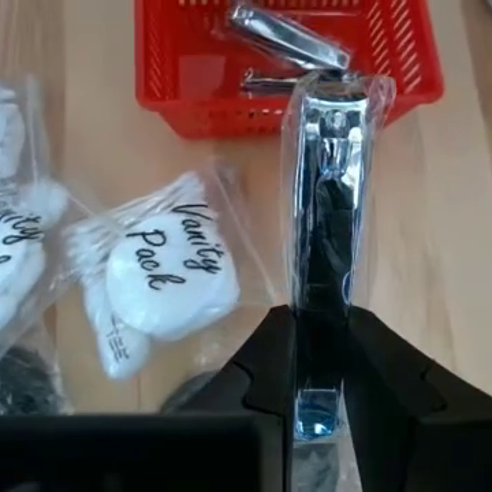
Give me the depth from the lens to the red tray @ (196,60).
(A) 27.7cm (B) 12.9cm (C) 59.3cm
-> A
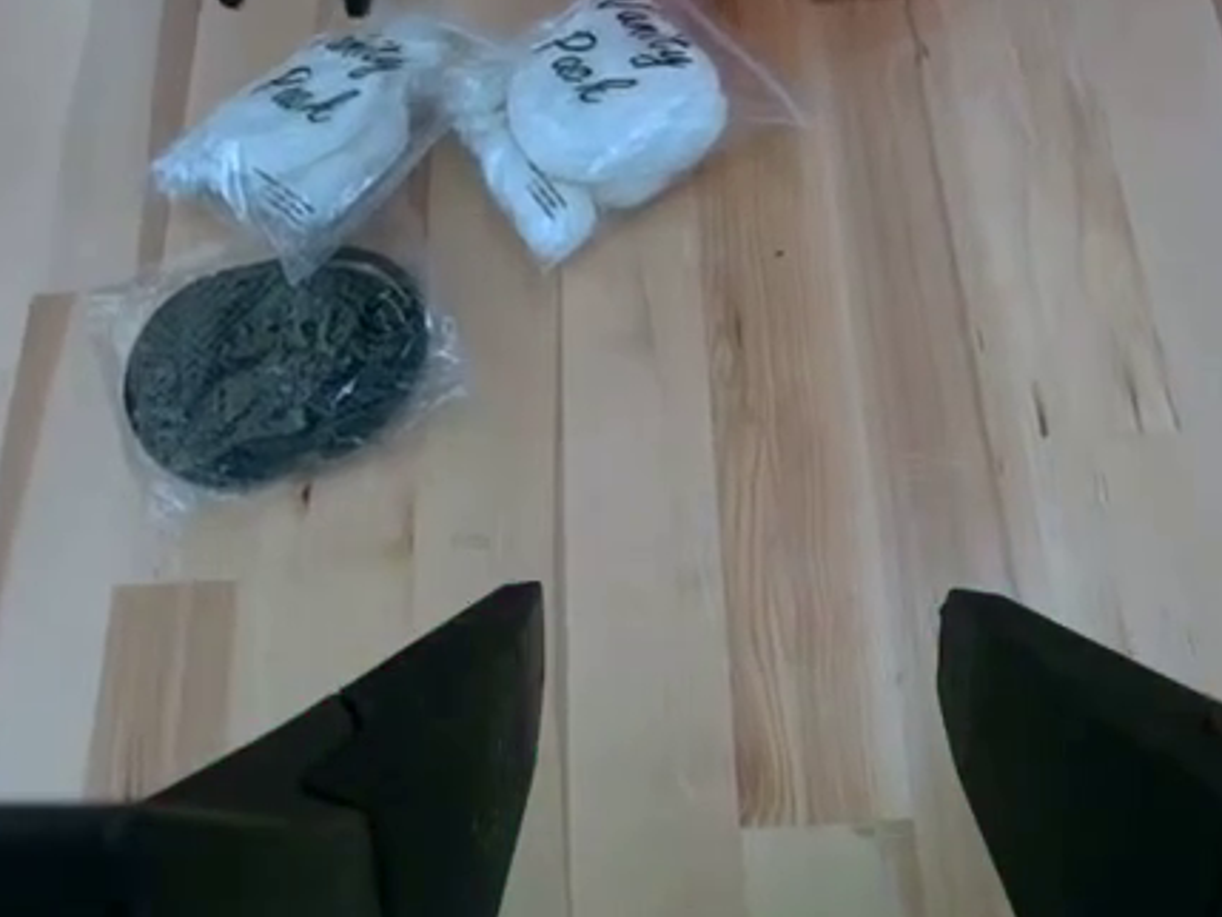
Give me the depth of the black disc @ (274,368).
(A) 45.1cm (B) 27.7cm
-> B
